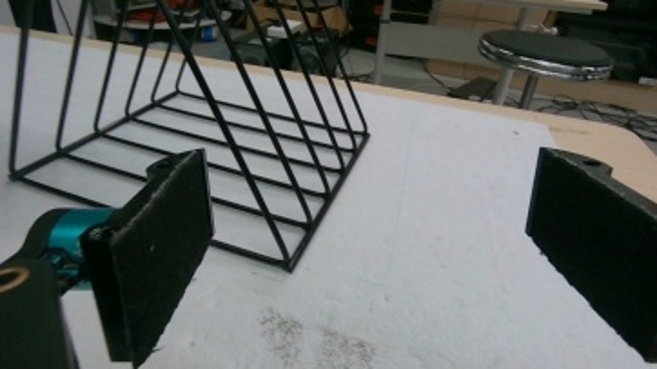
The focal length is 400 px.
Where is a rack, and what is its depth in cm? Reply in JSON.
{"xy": [142, 104], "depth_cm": 35.2}
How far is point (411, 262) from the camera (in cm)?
21.0
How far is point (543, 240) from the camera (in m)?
0.098
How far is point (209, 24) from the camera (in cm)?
284.5
